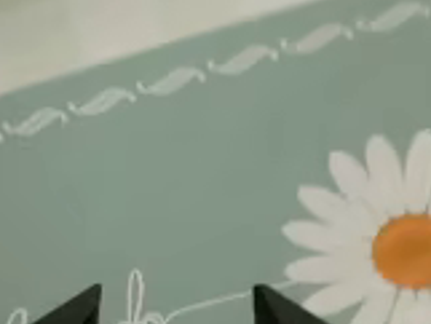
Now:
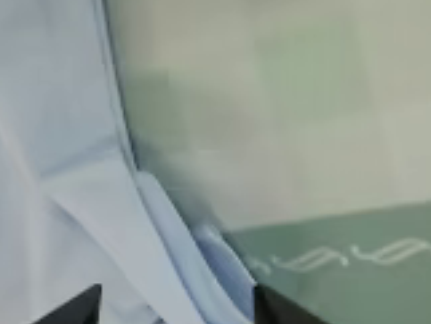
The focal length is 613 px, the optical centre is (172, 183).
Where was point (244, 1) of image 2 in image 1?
out of view
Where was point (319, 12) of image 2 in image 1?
out of view
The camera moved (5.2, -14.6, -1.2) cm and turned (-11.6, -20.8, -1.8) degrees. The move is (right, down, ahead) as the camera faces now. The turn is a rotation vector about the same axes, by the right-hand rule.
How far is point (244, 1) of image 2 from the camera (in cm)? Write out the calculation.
In image 1: out of view, so can't triangulate
Depth by eye ~ 25.2 cm
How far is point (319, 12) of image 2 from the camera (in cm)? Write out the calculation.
In image 1: out of view, so can't triangulate
Depth by eye ~ 23.9 cm
